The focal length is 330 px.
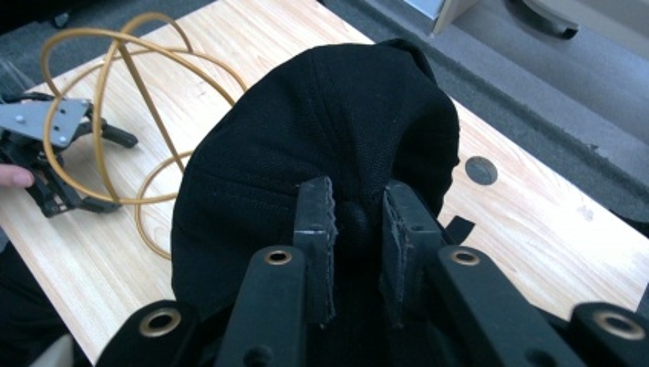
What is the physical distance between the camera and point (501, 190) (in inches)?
18.89

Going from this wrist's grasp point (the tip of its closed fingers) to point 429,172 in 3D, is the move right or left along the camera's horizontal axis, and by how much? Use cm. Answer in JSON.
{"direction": "right", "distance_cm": 4.5}

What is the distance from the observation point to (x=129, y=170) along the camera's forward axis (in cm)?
44.1

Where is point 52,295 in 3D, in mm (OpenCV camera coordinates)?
(-298, 124, 363)

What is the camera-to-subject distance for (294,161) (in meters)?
0.117

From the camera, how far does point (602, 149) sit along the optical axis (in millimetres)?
1340

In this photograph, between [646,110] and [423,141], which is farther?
[646,110]

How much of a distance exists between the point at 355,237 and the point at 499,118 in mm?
1479

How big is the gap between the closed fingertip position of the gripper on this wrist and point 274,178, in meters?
0.027

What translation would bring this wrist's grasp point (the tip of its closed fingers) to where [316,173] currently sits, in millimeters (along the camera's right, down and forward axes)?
(-12, -10, 3)

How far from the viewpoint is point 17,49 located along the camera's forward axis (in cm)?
131.0

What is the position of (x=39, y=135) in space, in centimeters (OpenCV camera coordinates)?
(-27.0, -4.5, 31.3)

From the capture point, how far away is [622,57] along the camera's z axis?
5.290 ft

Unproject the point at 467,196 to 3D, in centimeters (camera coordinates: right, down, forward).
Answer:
(20.4, 1.9, 47.0)

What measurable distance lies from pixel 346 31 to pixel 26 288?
0.640m

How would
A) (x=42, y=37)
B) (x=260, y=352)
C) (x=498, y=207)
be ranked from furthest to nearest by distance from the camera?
(x=42, y=37) → (x=498, y=207) → (x=260, y=352)

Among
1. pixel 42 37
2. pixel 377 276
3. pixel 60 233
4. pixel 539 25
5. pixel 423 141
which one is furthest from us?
pixel 539 25

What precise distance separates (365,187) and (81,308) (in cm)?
40.1

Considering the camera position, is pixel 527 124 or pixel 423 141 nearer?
pixel 423 141

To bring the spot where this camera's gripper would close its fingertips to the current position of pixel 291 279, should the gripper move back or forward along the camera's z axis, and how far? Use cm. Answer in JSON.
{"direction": "back", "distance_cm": 4.8}

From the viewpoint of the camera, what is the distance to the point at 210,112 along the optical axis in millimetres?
496

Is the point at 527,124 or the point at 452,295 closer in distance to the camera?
the point at 452,295

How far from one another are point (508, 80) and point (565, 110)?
26.6 cm

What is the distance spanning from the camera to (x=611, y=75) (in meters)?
1.548

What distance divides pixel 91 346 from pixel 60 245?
0.126m

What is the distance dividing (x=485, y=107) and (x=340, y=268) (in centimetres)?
148.4

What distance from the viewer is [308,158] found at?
0.118m
